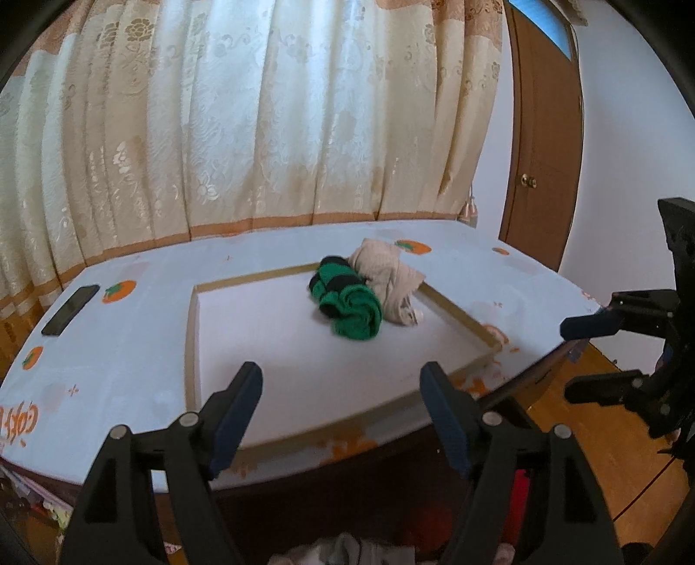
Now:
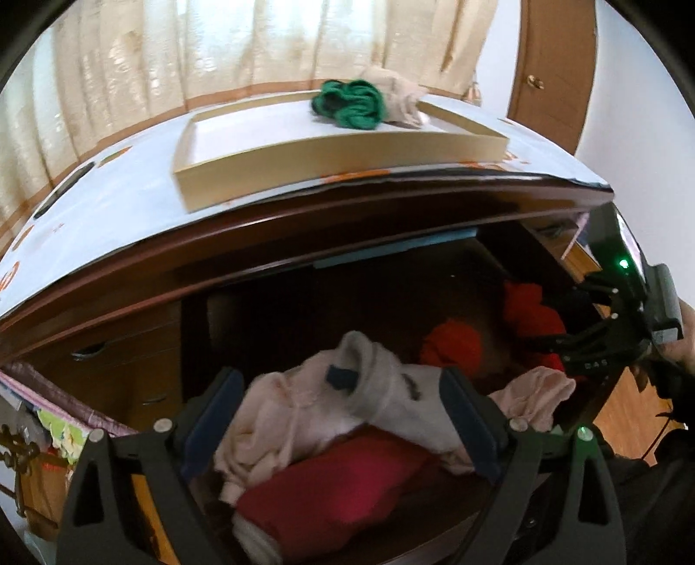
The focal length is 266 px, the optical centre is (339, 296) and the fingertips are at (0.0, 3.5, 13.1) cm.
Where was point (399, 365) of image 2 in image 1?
[380, 553]
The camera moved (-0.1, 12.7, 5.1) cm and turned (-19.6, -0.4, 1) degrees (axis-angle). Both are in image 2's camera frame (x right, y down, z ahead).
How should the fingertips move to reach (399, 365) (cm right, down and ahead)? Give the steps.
Same point in image 1: (380, 553)
Lens distortion: too large to triangulate
Depth by eye ≈ 18.2 cm
Right of the camera ≈ 4.3 cm
Down from the camera ≈ 4.9 cm
From the fingertips = (right, down, depth) - fingertips = (4.3, 4.9, 18.2) - (0.0, 3.5, 13.1) = (4.3, 1.4, 5.1) cm
Would closing now pinch that exact spot? no
